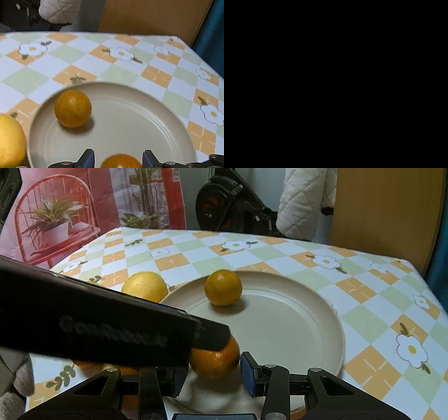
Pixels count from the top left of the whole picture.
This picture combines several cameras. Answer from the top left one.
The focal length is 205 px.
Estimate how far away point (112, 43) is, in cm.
44.3
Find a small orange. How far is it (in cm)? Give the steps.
Pixel: (73, 108)
Opposite edges: (65, 90), (80, 128)
Size in pixels = √((80 − 65)² + (128 − 90)²) = 41 px
True size ≈ 4.6 cm
Distance from the camera = focal length × true size / size in pixels = 205 × 4.6 / 41 = 23.0 cm
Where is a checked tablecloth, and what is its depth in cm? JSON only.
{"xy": [13, 80], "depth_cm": 28.0}
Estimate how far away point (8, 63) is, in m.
0.30
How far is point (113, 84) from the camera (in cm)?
28.7
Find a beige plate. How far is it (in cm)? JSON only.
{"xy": [144, 121], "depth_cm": 27.7}
